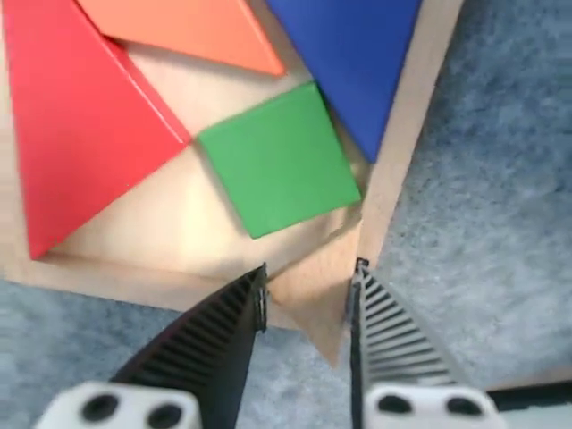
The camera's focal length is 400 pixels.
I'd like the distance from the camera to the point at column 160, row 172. Roughly 5.0 in.
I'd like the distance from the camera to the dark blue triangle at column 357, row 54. Roughly 4.0 in.
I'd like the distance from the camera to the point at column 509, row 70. Roughly 4.3 in.
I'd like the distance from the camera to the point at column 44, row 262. Roughly 5.4 in.
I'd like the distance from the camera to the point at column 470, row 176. Roughly 4.8 in.
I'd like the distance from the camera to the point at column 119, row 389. Roughly 2.9 in.
